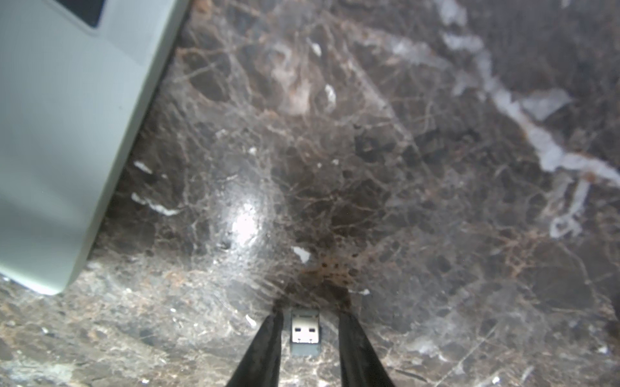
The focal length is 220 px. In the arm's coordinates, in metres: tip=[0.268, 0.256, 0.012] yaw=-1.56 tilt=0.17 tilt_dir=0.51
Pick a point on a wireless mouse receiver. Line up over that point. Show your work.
Wireless mouse receiver: pixel (304, 332)
Going straight down, the gripper lands at: (308, 322)
Error right in the picture ≈ -0.002 m
Error up in the picture ≈ -0.004 m
Picture right, in the arm's axes = (cos(yaw), sin(yaw)) = (cos(-1.56), sin(-1.56)) = (0.011, -1.000)
Picture up, in the arm's axes = (-sin(yaw), cos(yaw)) = (1.000, 0.011)
Move = error right · picture right + error up · picture up = -0.002 · (0.011, -1.000) + (-0.004) · (1.000, 0.011) = (-0.004, 0.002) m
New position = tip + move = (0.268, 0.256) + (-0.004, 0.002) = (0.264, 0.258) m
Length of the move = √((-0.004)² + 0.002²) = 0.004 m
Lined up to begin with (within 0.02 m)? 0.004 < 0.02, so yes
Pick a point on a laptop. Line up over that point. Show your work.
Laptop: pixel (67, 133)
Going straight down, the gripper lands at: (308, 322)
Error right in the picture ≈ -0.073 m
Error up in the picture ≈ 0.075 m
Picture right, in the arm's axes = (cos(yaw), sin(yaw)) = (cos(-1.56), sin(-1.56)) = (0.011, -1.000)
Picture up, in the arm's axes = (-sin(yaw), cos(yaw)) = (1.000, 0.011)
Move = error right · picture right + error up · picture up = -0.073 · (0.011, -1.000) + 0.075 · (1.000, 0.011) = (0.074, 0.074) m
New position = tip + move = (0.268, 0.256) + (0.074, 0.074) = (0.342, 0.330) m
Length of the move = √(0.074² + 0.074²) = 0.105 m
Lined up to begin with (within 0.02 m)? 0.105 ≥ 0.02, so no
